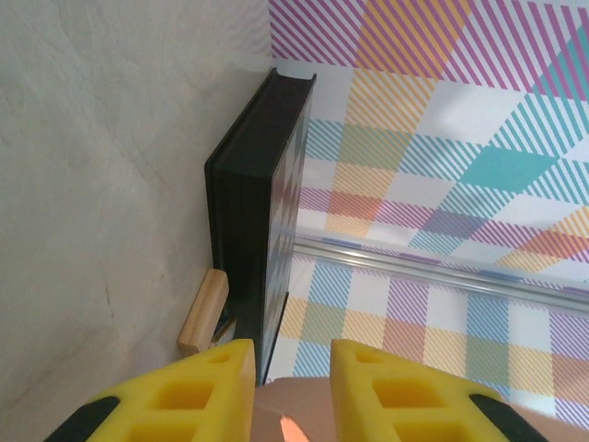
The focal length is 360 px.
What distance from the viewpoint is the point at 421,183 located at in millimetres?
538

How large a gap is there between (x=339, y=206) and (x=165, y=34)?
529 mm

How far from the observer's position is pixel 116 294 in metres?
0.153

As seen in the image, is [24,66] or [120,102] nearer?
[24,66]

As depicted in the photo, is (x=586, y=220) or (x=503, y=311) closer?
(x=586, y=220)

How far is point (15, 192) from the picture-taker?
94 mm

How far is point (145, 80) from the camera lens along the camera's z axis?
14.3 centimetres

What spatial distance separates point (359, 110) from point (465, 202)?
0.252 m

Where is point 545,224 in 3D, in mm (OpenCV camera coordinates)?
(403, 3, 564)

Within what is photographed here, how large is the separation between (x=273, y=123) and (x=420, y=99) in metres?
0.206

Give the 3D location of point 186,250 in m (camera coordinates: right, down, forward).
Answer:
(-0.063, 0.018, 0.223)

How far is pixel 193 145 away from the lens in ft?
0.664

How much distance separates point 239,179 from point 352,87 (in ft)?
0.749

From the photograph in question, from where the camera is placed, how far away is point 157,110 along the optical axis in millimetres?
156

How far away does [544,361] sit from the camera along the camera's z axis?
2.482ft

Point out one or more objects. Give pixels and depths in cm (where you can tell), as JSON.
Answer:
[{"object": "small wooden block", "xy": [204, 314], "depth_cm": 25.2}, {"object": "paper box", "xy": [294, 415]}]

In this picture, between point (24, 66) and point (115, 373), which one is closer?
point (24, 66)

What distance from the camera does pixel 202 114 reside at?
0.676 feet
